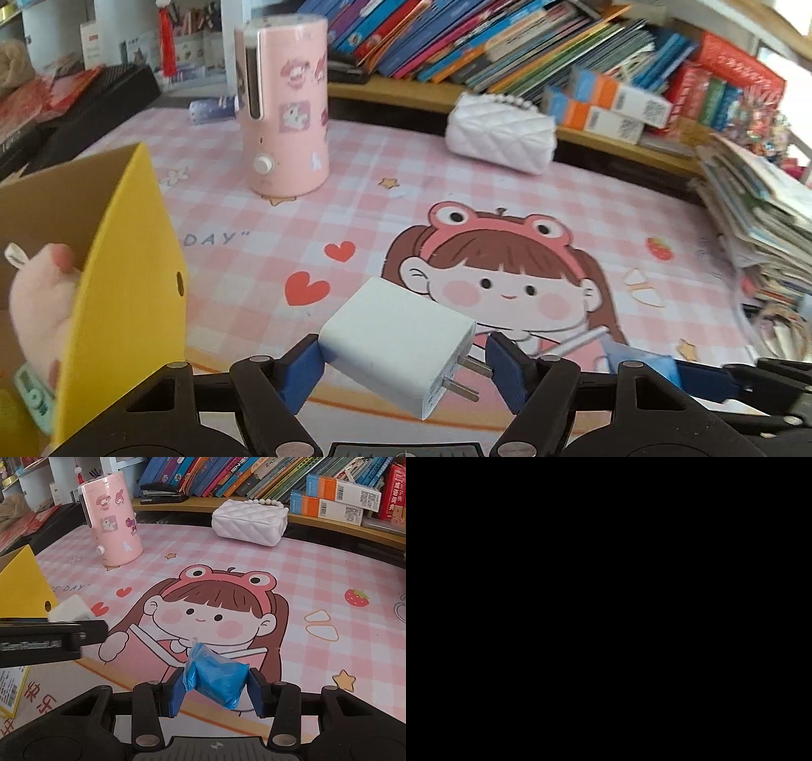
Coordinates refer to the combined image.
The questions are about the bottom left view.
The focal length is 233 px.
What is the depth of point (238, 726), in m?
0.17
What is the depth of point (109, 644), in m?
0.25
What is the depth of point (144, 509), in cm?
51.7
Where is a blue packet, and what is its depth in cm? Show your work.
Pixel: (219, 680)
Edges: (186, 663), (243, 688)
Size in the image = sqrt((243 - 186)^2 + (688 - 663)^2) = 62 px
Actual size ≈ 3.6 cm
Depth = focal length * actual size / size in the image = 233 * 3.6 / 62 = 13.5 cm
